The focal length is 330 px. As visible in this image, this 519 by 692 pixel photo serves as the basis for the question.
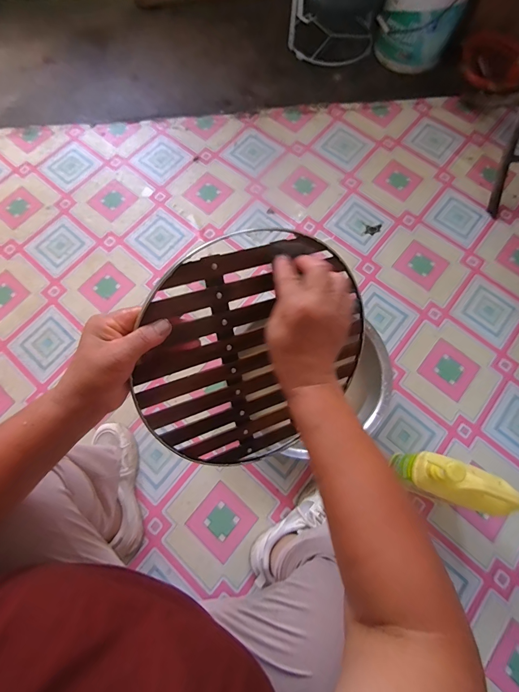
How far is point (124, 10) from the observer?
4.152 ft

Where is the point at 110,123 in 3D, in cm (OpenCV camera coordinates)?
(-48.6, -72.7, 108.9)

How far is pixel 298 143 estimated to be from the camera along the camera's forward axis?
1.04m

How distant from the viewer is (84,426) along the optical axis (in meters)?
0.32

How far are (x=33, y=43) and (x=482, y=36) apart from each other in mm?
1577

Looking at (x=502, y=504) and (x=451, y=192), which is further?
(x=451, y=192)

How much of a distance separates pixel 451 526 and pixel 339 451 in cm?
61.4

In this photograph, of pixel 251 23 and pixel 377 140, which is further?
pixel 251 23

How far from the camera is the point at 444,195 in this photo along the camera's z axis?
974 mm

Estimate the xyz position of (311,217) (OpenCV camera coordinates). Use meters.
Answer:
(0.148, -0.365, 0.948)

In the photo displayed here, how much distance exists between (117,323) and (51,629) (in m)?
0.23

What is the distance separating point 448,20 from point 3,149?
1.43 metres

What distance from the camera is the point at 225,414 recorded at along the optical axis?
1.329 feet

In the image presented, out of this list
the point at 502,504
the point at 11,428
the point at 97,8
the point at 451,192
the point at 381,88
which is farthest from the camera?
the point at 97,8

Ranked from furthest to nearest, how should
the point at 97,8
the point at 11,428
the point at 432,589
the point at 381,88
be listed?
the point at 97,8 → the point at 381,88 → the point at 11,428 → the point at 432,589

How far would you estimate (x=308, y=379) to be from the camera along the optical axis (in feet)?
1.01

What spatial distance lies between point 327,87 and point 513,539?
134.7 cm

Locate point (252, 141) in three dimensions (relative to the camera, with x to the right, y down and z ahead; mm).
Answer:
(-22, -637, 1042)

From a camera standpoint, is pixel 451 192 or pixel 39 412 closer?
pixel 39 412

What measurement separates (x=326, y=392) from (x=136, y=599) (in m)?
0.23

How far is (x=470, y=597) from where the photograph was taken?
0.67 metres

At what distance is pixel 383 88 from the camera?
1135mm

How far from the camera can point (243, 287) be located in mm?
357
